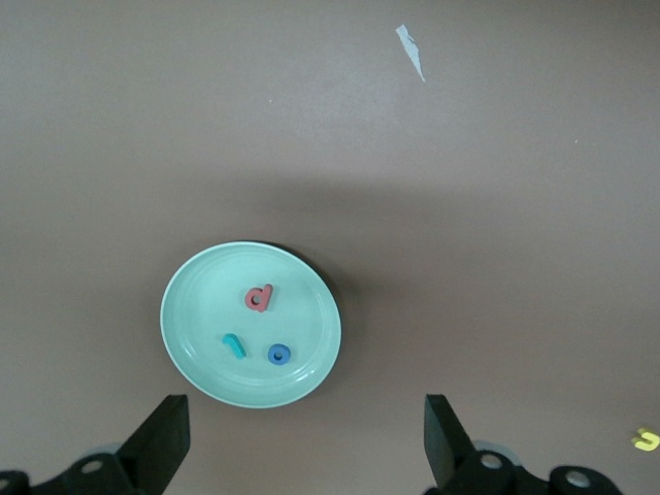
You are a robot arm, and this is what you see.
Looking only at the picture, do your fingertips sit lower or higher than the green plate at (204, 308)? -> In the picture, the fingertips appear lower than the green plate at (204, 308).
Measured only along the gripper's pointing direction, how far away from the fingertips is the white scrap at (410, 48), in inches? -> The white scrap at (410, 48): 9.2 inches.
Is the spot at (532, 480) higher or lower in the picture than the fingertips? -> In the picture, the spot at (532, 480) appears lower than the fingertips.
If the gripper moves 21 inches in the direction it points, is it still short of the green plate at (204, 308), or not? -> no
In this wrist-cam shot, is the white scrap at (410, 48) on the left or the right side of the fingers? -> Confirmed: right.
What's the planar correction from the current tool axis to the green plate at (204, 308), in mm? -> Move 136 millimeters to the left and 28 millimeters down.
